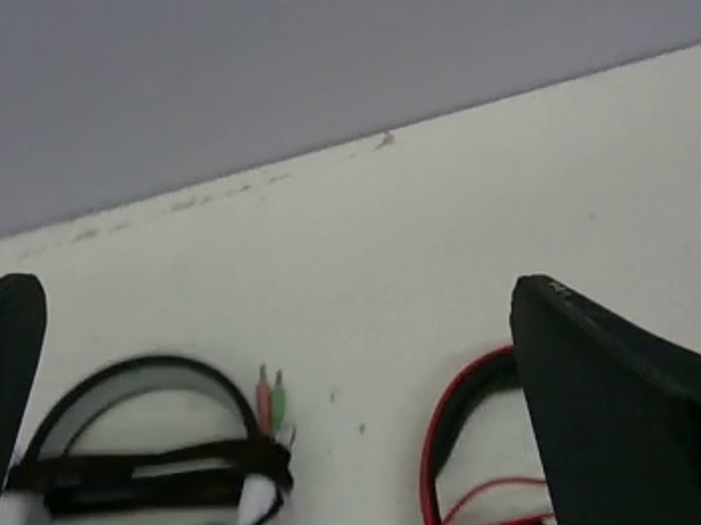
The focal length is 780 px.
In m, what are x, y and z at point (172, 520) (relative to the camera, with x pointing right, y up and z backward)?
(-0.102, -0.147, -0.452)

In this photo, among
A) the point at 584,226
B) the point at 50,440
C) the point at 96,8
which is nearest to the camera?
the point at 96,8

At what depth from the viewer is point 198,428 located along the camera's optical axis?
47.3 centimetres

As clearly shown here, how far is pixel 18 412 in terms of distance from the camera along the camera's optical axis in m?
0.136

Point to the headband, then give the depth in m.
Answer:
[176, 372], 0.473 m

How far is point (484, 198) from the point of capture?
54.8cm

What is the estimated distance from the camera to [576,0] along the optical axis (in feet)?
1.653

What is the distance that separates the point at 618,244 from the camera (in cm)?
52.9

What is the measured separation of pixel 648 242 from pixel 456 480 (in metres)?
0.205

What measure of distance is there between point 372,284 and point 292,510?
0.151 m

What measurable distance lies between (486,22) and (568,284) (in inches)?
6.98

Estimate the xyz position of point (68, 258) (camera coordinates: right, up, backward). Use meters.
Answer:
(-0.198, 0.003, -0.538)

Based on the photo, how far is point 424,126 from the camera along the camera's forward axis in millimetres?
575

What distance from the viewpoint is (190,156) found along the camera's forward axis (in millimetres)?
522

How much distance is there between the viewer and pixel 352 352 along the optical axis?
50.3 cm

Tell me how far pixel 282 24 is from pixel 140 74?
0.285 feet

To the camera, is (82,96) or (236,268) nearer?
(82,96)

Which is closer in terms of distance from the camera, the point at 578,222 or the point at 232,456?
the point at 232,456
